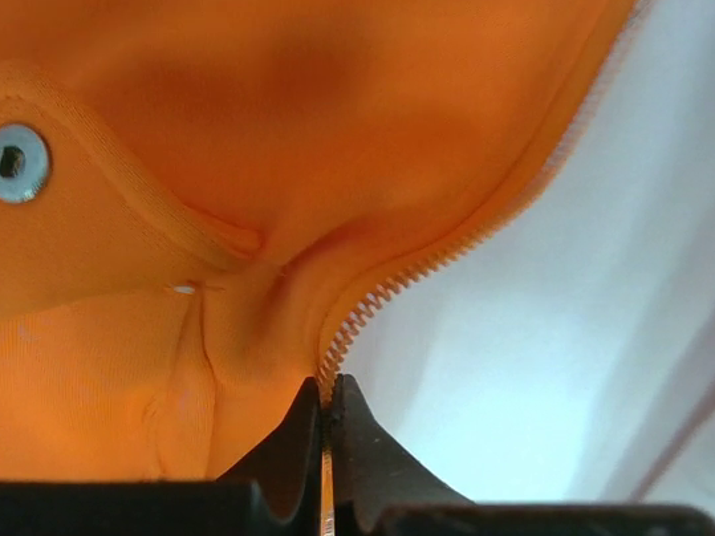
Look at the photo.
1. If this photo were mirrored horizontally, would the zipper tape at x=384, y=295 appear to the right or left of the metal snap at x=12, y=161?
Left.
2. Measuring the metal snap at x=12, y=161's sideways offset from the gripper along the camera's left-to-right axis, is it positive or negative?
Negative.
